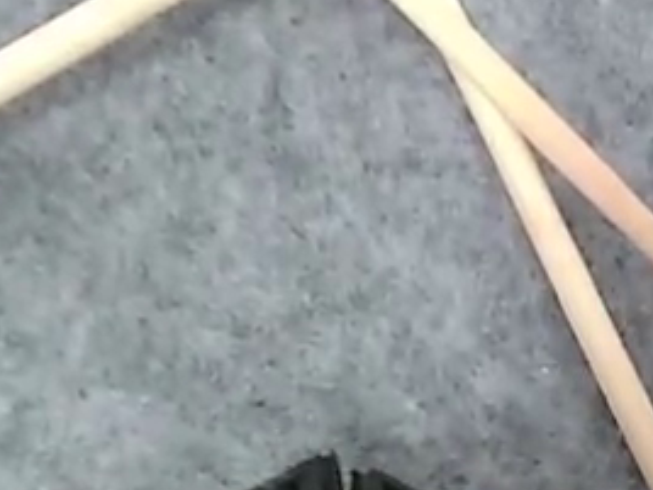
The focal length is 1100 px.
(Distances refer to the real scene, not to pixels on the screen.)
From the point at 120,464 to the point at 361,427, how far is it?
0.032 m

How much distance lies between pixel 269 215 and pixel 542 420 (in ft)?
0.161

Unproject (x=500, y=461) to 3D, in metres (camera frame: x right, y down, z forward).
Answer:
(0.025, 0.031, 0.154)

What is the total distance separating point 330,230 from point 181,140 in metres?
0.024

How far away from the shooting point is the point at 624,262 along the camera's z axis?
0.545 feet

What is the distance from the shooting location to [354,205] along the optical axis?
0.158m

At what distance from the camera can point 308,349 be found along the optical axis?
0.152 meters

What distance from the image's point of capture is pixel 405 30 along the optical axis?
6.54 inches

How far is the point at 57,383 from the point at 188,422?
0.056ft

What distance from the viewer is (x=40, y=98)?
0.495ft

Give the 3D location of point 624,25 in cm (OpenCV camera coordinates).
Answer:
(4.8, -3.5, 17.5)

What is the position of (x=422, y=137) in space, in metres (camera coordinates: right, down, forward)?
(0.014, -0.016, 0.163)

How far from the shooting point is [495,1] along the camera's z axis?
0.560ft

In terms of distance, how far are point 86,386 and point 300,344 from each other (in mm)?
29

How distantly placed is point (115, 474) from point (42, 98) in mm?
50

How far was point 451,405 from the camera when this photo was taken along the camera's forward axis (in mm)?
154

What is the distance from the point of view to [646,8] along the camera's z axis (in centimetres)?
17.7

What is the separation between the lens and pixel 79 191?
15.0 centimetres
